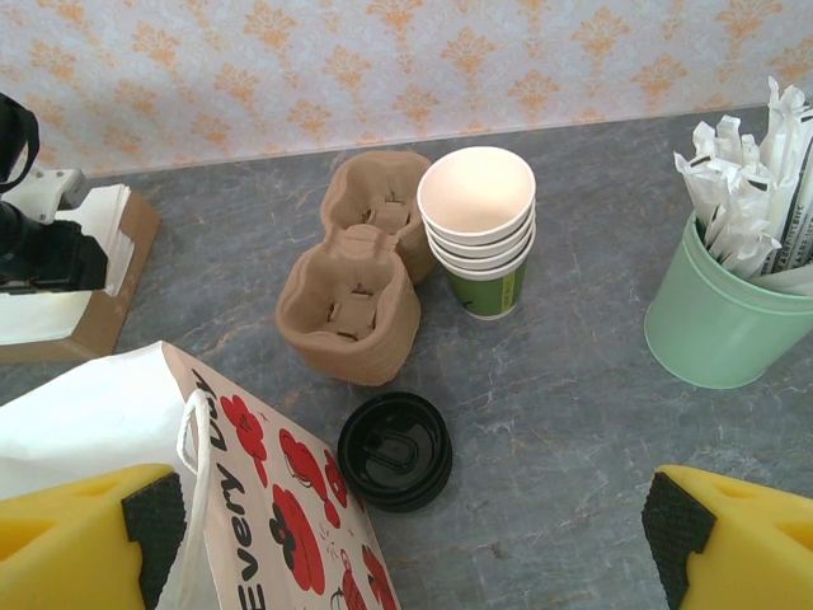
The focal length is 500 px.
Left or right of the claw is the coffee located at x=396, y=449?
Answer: Left.
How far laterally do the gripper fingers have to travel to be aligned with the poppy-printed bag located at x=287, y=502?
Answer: Left: 2.6 inches.
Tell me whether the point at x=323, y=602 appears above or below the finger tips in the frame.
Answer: Below.
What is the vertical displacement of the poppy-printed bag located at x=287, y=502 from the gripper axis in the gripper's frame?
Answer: Down: 5.5 inches.
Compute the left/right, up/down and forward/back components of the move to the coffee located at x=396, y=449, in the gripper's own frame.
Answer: Left: 0.5 inches, down: 8.6 inches, forward: 9.8 inches.
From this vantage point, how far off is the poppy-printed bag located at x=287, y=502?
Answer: 10.4 inches.
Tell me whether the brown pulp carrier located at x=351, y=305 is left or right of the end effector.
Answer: Left.
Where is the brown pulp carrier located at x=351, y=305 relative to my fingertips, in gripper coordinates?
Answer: Left: 2.2 inches, down: 5.1 inches, forward: 13.3 inches.
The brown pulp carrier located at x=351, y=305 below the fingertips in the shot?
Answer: No.
